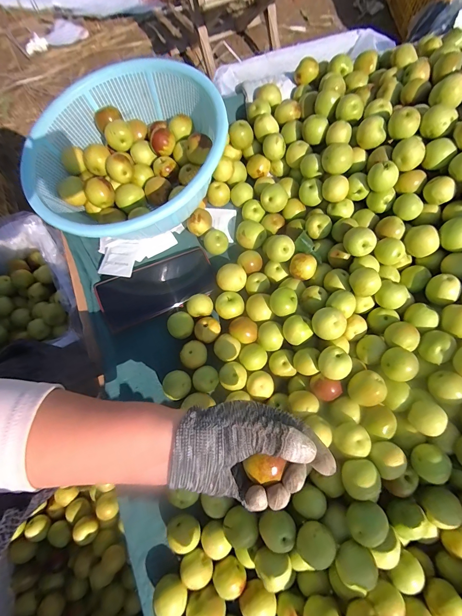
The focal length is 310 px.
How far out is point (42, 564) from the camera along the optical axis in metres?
0.486

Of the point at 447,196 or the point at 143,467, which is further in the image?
the point at 447,196

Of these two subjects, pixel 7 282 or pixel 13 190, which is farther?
pixel 13 190

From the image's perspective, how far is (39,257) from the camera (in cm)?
67.2

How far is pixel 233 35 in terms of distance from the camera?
106.1 cm

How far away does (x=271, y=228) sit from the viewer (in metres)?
0.453

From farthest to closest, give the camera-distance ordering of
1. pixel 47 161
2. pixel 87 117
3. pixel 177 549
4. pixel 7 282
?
pixel 7 282 > pixel 87 117 > pixel 47 161 > pixel 177 549

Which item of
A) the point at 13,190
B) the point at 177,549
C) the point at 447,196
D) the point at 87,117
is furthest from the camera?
the point at 13,190

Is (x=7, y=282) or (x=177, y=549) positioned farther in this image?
(x=7, y=282)

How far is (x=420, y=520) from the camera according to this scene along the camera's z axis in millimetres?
314

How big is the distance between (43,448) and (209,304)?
24.1 centimetres

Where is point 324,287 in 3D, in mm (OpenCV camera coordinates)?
(122, -27, 404)

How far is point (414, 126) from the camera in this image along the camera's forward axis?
38.4 cm

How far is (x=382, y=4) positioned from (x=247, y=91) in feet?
3.620

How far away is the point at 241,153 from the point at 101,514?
0.628m

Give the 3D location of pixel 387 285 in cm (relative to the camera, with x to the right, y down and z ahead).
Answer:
(18.8, -2.7, 37.1)

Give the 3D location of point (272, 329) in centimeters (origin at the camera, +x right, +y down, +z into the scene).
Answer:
(5.4, 2.8, 39.9)

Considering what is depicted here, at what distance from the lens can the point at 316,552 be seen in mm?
290

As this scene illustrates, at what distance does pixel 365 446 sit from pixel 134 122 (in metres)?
0.522

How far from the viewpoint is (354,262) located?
401 mm

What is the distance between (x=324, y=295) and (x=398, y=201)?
0.159m

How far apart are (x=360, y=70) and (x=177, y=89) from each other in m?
0.295

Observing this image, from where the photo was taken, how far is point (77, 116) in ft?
1.487
